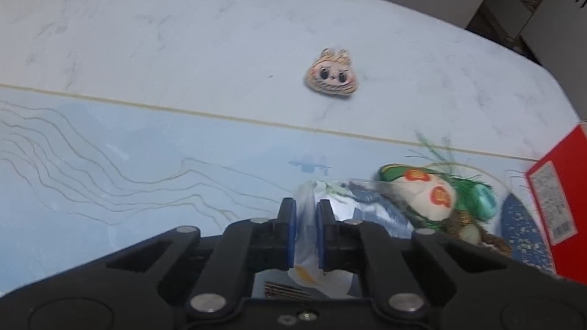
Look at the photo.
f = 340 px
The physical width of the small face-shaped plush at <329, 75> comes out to 0.048 metres.
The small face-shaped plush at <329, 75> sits 0.346 metres from the camera.
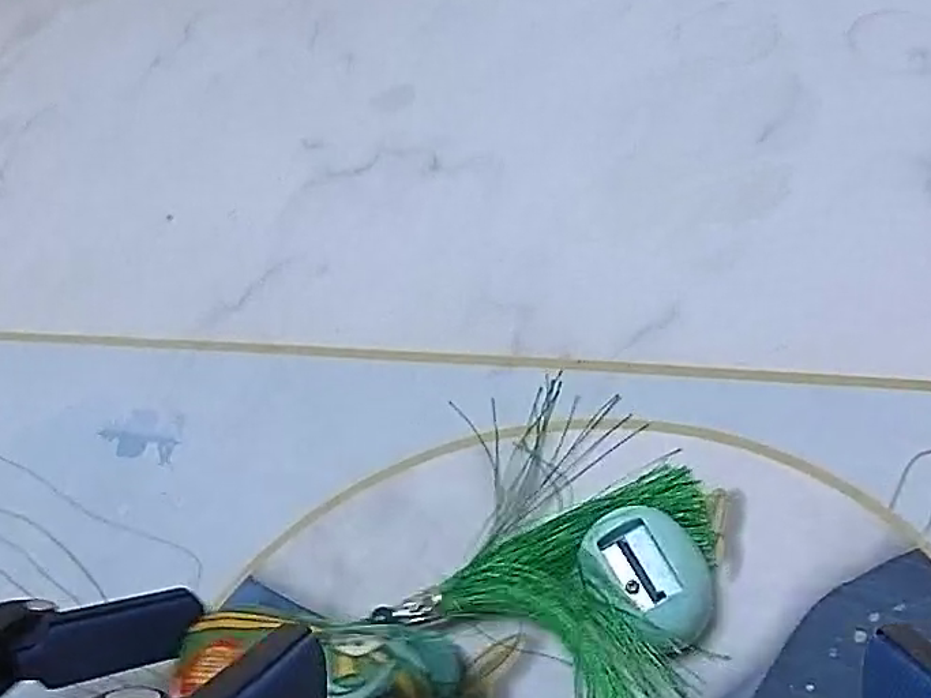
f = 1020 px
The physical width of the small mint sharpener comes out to 0.024 metres.
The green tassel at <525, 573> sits 0.274 metres from the camera.
